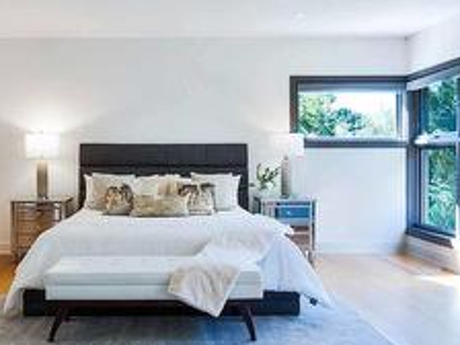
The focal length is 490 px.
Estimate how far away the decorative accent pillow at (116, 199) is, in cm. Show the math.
Opposite edges: (122, 183), (122, 215)
True span ≈ 32.2 cm
Apparent span = 215 − 183 = 32 px
Depth = focal length × true span / apparent span = 490 × 32.2 / 32 = 493.1 cm
